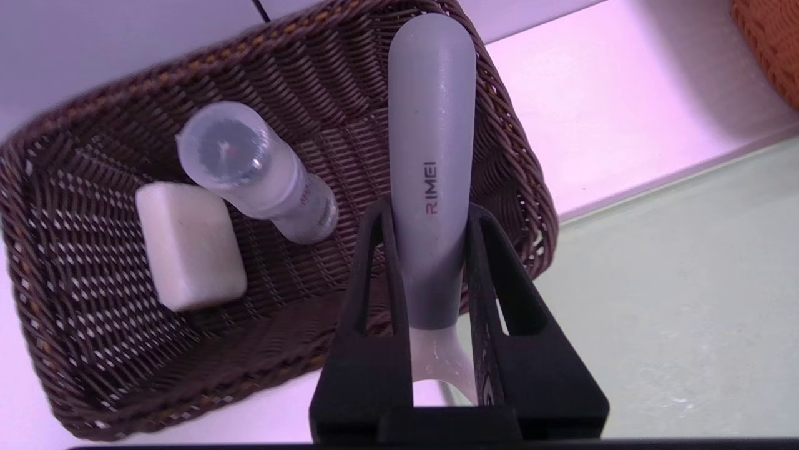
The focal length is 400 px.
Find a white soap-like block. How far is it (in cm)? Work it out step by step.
Location: (186, 244)
Opposite edges: (177, 183), (206, 306)
Span in pixels = √((206 − 177)² + (306 − 183)²) = 126 px
True span ≈ 8.9 cm
Distance = focal length × true span ÷ span in pixels = 400 × 8.9 ÷ 126 = 28.3 cm
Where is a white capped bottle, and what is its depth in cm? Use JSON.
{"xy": [249, 168], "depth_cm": 16.6}
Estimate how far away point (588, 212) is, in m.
0.313
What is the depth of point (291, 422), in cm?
30.4
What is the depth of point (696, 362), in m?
0.286
